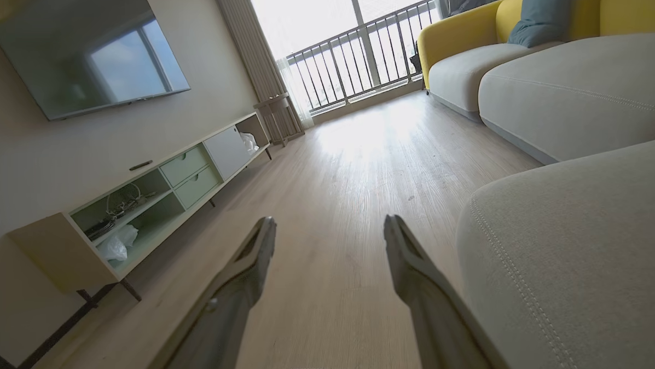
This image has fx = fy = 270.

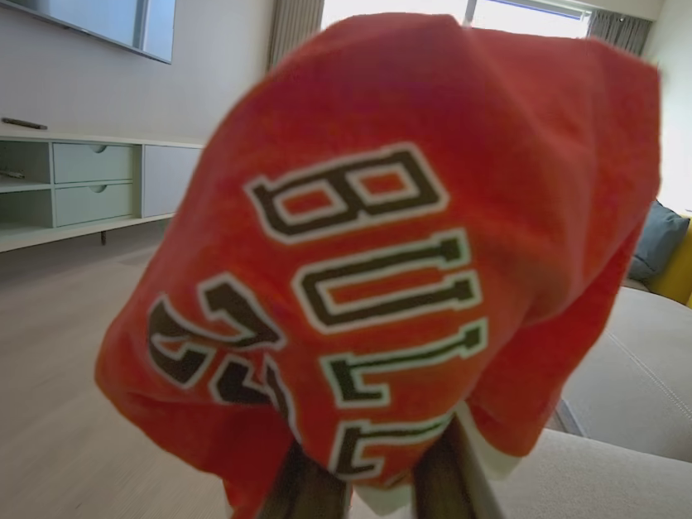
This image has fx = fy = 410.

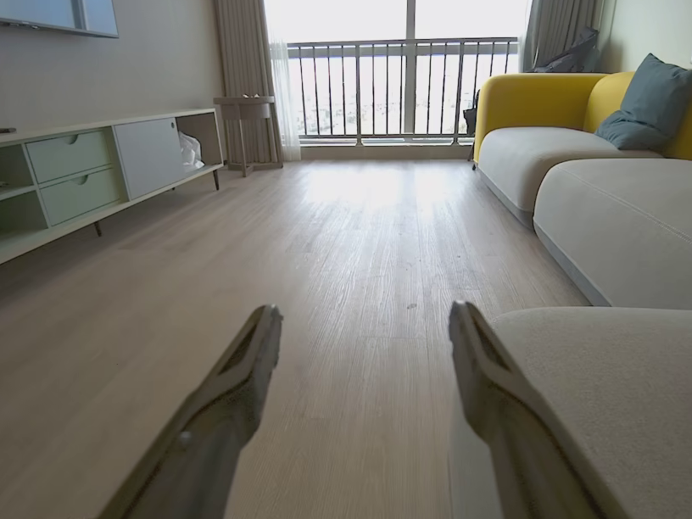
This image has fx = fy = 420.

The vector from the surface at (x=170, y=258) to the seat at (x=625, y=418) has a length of 1.64 m.
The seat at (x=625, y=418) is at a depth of 0.33 m.
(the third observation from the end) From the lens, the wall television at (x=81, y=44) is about 1.48 m away.
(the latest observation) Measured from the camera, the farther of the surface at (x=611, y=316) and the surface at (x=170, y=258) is the surface at (x=170, y=258).
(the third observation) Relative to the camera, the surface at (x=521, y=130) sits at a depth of 2.21 m.
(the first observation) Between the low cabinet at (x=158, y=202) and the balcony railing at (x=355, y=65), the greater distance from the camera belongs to the balcony railing.
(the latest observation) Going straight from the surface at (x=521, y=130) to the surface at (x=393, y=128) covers 1.64 m.
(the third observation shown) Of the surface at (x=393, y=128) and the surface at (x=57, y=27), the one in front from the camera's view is the surface at (x=57, y=27).
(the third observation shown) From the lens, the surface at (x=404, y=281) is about 1.39 m away.
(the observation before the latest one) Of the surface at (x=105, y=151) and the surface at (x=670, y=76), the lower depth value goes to the surface at (x=105, y=151).
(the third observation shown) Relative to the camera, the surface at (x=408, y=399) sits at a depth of 0.88 m.
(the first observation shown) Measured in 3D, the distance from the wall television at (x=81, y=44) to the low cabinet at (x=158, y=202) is 1.01 m.
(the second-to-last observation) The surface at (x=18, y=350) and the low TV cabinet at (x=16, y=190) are 0.54 m apart.
